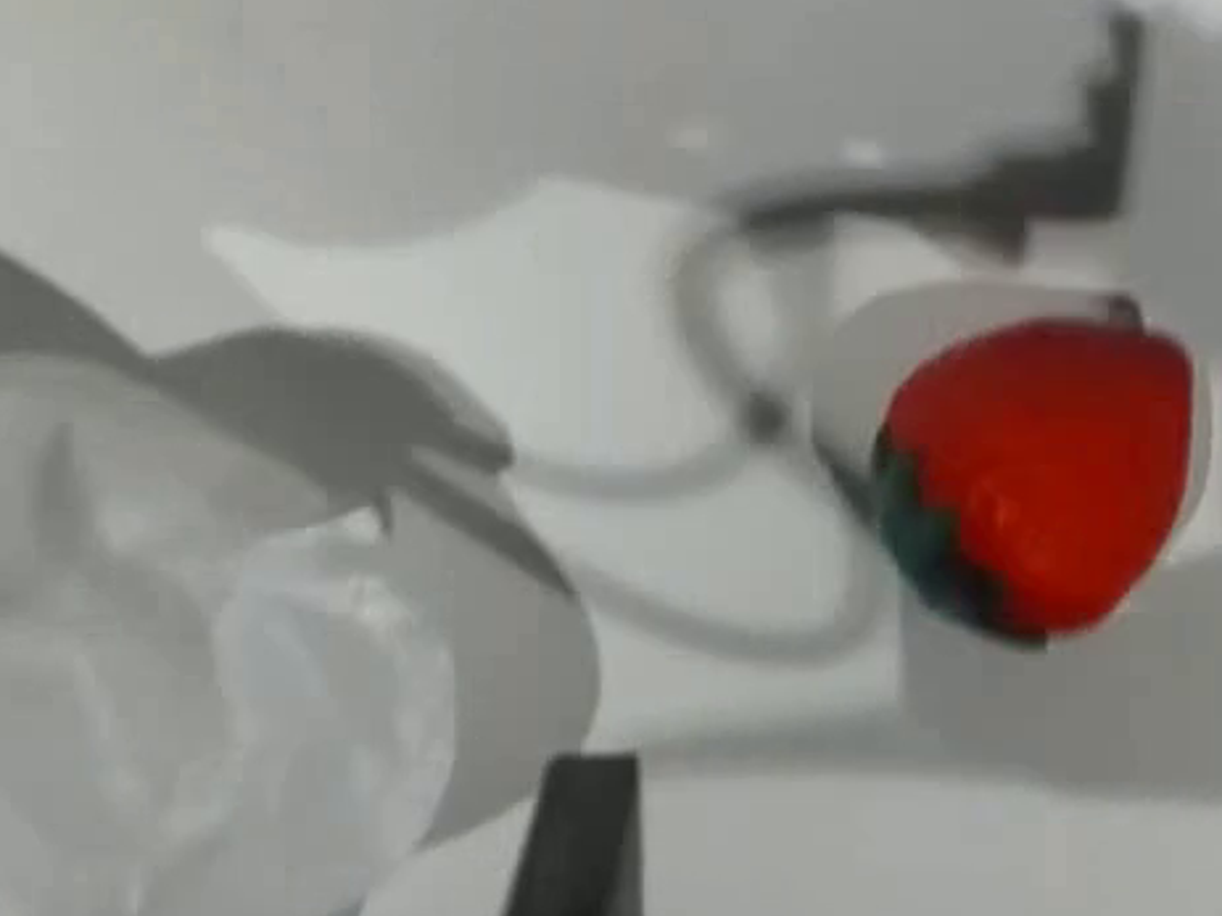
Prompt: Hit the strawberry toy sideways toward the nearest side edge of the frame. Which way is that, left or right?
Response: right

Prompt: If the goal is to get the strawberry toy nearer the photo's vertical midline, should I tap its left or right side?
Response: right

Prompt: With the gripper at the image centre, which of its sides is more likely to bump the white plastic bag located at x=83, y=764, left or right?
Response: left

